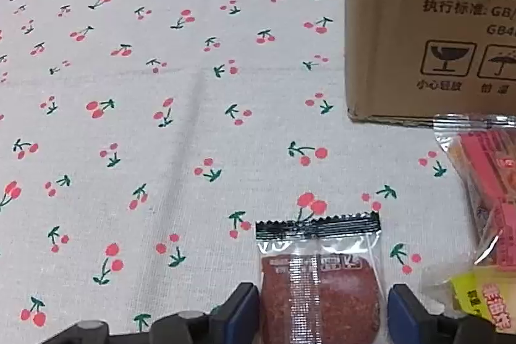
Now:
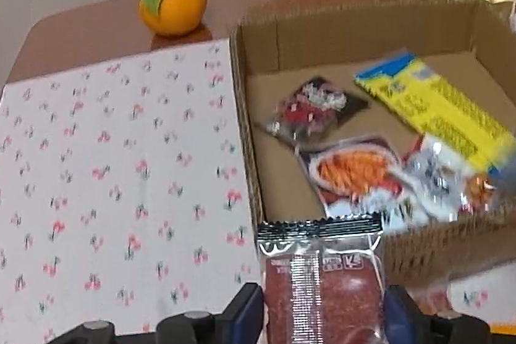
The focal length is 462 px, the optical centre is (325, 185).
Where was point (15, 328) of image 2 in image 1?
[14, 93]
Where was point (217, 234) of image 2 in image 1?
[294, 19]
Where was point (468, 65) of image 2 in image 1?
out of view
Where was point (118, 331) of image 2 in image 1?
[134, 102]
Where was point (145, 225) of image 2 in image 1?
[207, 1]
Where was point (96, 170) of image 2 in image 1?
out of view
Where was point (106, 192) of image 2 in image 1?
out of view
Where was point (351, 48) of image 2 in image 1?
out of view
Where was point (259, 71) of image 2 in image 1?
out of view
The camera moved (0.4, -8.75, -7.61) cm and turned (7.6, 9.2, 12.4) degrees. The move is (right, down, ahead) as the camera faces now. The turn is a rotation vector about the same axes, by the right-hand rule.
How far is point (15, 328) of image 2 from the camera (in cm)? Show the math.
Match in image 1: (14, 93)
Lens distortion: too large to triangulate
Estimated depth: about 27.1 cm
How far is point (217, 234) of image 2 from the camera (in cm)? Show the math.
Match in image 1: (294, 19)
Lens distortion: too large to triangulate
Estimated depth: about 33.2 cm
